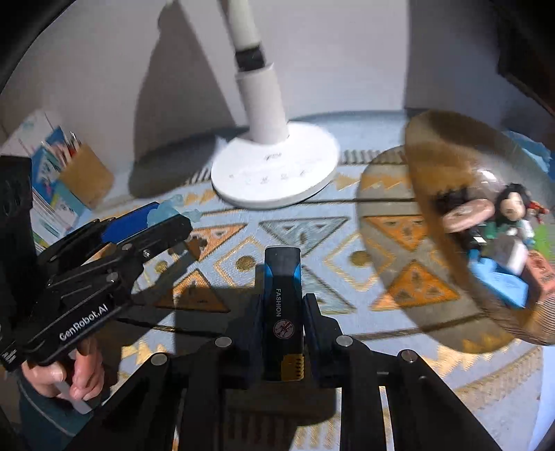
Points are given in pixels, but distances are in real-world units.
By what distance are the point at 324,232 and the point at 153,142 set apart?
35.3 cm

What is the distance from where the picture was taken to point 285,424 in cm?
11.0

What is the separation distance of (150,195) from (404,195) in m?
0.334

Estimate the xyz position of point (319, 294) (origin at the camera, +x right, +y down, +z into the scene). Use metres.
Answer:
(0.030, 0.037, 0.157)

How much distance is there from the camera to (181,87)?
231 mm

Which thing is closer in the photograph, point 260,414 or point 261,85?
point 260,414

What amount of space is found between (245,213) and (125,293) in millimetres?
148

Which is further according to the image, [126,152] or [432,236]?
[126,152]

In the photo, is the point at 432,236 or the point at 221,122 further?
the point at 221,122

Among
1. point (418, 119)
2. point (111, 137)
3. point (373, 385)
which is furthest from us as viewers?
point (111, 137)

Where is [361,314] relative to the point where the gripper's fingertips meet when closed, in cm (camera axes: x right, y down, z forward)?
(5.9, 1.3, 1.3)

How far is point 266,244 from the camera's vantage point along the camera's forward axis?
7.45 inches

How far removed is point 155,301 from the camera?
0.179 meters

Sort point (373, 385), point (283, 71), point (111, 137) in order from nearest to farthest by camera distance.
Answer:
point (373, 385), point (283, 71), point (111, 137)

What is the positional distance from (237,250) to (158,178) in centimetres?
21.6

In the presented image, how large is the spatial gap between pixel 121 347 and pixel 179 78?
35.7cm

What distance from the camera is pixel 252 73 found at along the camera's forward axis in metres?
0.163

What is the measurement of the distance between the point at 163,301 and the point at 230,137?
0.852 ft

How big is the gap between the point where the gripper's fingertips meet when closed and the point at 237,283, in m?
0.058

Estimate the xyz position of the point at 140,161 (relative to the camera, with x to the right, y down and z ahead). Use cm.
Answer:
(-27.8, -16.9, 33.9)

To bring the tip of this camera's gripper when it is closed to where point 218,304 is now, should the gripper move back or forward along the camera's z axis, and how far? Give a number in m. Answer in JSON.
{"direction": "forward", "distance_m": 0.039}

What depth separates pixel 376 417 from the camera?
40 millimetres

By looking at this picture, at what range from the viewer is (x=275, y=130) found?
22.8 centimetres

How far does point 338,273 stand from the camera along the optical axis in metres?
0.163

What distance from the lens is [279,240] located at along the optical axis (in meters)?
0.189

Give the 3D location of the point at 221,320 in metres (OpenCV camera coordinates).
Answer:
(-0.046, 0.059, 0.160)

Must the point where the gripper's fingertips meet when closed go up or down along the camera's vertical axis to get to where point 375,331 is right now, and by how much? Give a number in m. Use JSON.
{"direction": "down", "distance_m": 0.025}
